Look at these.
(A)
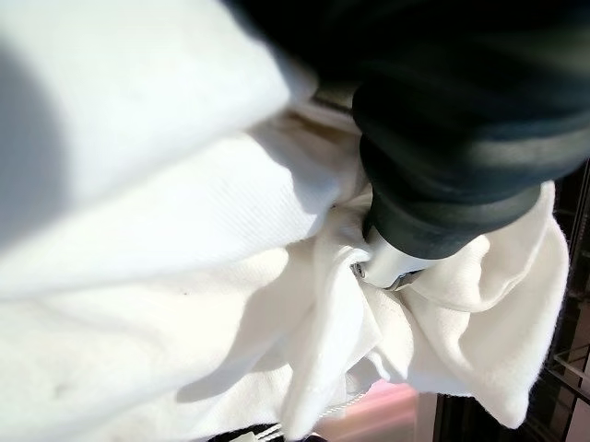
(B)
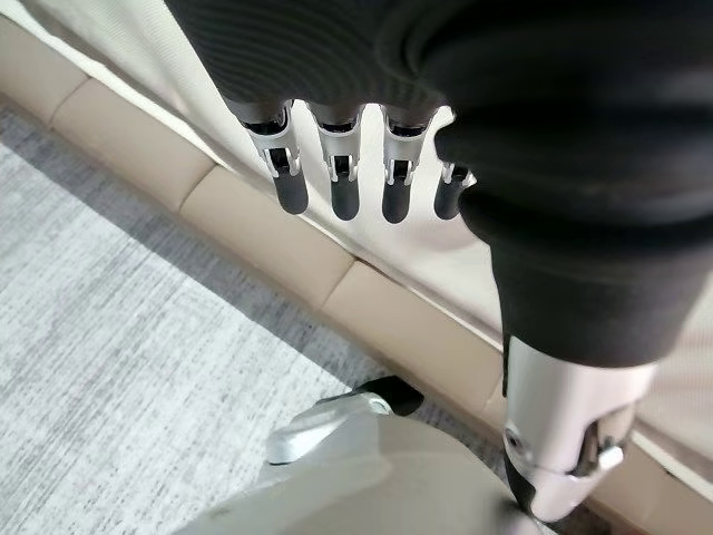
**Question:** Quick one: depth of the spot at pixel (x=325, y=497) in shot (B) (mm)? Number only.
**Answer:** 96

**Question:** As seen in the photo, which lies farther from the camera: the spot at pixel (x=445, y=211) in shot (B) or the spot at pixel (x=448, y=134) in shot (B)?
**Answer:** spot at pixel (x=445, y=211) in shot (B)

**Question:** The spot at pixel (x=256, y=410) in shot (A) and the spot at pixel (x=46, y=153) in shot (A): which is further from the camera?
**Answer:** spot at pixel (x=256, y=410) in shot (A)

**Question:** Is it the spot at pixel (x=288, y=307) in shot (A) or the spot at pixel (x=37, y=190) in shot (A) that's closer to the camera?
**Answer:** spot at pixel (x=37, y=190) in shot (A)

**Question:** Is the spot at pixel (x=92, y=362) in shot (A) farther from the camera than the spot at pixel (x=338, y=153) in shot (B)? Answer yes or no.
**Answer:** no

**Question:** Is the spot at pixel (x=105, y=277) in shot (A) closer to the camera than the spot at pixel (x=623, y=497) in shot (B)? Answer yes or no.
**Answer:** yes

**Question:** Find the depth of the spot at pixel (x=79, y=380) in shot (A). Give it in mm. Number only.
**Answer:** 81

